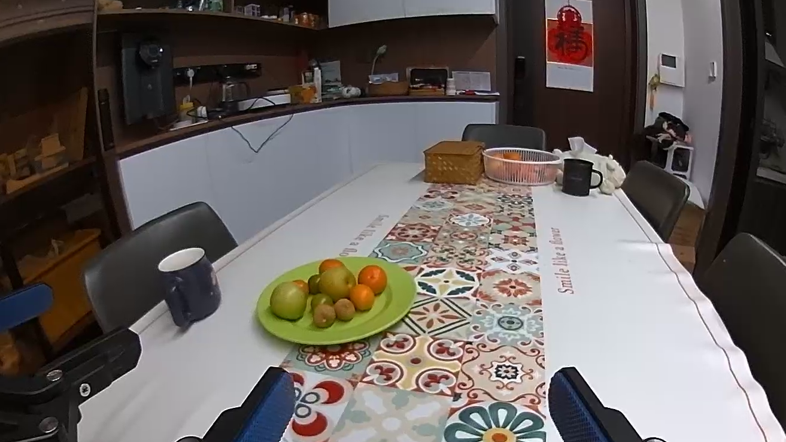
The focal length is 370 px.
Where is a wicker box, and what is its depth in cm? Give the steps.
Position in the image: (451, 161)
Edge pixels: (425, 162), (482, 163)
Size in pixels = sqrt((482 - 425)^2 + (163 - 162)^2) = 57 px
Real size: about 16.7 cm
Distance from the camera = focal length * real size / size in pixels = 370 * 16.7 / 57 = 108.4 cm
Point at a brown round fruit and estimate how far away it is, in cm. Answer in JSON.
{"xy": [344, 307], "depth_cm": 45.1}
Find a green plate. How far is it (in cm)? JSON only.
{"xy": [394, 302], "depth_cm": 48.2}
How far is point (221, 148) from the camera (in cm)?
117.4
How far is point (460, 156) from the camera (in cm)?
103.4
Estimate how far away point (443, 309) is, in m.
0.49
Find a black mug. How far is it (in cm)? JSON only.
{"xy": [191, 296], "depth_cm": 44.4}
